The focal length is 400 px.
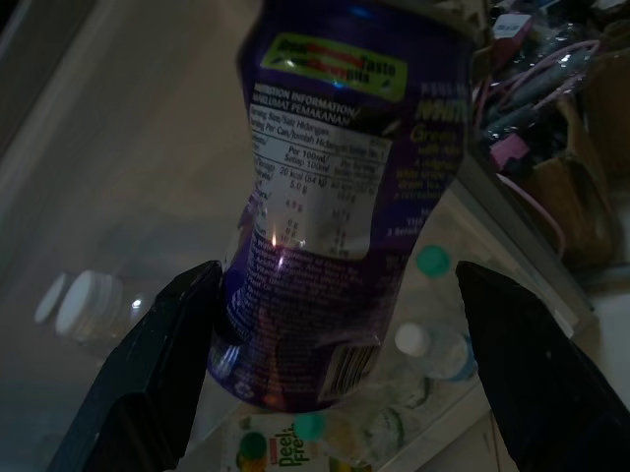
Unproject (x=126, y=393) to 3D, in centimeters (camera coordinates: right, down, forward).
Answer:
(-3.2, 2.6, 6.3)

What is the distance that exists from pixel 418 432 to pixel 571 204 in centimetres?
35.6

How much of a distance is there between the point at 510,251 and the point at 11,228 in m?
0.403

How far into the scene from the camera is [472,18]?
0.533 metres

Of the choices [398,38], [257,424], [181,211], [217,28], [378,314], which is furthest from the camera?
[257,424]

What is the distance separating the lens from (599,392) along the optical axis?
0.064 m

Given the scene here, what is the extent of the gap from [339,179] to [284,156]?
0.46 inches

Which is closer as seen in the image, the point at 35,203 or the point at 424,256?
the point at 35,203

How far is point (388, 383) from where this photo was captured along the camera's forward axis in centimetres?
38.7

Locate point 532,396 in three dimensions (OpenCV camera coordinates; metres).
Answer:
(0.041, 0.031, 0.074)

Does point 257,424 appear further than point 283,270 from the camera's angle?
Yes

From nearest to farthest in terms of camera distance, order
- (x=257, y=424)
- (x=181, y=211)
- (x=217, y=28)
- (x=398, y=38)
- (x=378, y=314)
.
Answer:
1. (x=398, y=38)
2. (x=378, y=314)
3. (x=217, y=28)
4. (x=181, y=211)
5. (x=257, y=424)

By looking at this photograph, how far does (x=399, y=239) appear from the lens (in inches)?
3.38

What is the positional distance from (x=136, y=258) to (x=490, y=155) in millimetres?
464

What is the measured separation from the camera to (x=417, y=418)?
0.415 m

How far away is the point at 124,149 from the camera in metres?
0.234

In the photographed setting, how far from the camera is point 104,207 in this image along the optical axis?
250mm

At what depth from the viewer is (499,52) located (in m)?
0.541

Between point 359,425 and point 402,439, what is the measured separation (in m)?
0.055

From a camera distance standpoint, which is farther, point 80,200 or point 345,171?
point 80,200

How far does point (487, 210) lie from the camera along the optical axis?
35.5 cm

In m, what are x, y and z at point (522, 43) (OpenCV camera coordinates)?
(0.292, -0.274, 0.549)

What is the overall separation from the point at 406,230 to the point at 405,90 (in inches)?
1.16
